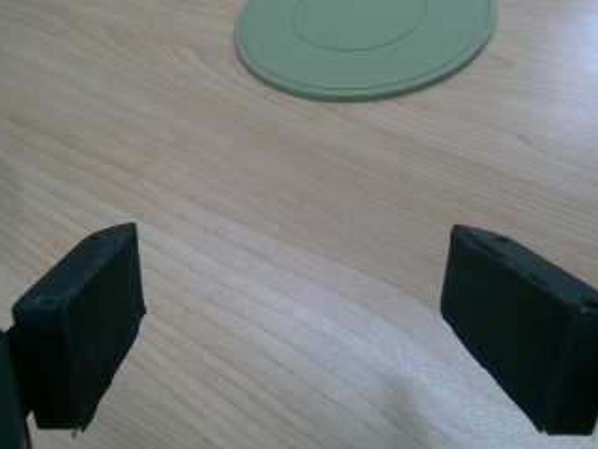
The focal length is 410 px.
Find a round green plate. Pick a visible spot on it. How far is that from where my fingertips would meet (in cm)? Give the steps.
Where the fingertips would meet: pixel (287, 247), depth ≈ 11.2 cm
Round green plate: pixel (337, 51), depth ≈ 24.2 cm
Forward = object depth - fingertip depth = 24.2 - 11.2 = 13.0 cm
Right of the fingertips ≈ 4.0 cm
Down from the fingertips ≈ -11.0 cm
Total distance = √(forward² + right² + down²) = √(13.0² + 4.0² + (-11.0)²) = 17.5 cm
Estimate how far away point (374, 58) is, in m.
0.232
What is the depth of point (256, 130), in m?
0.223
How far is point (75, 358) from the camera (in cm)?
6.6
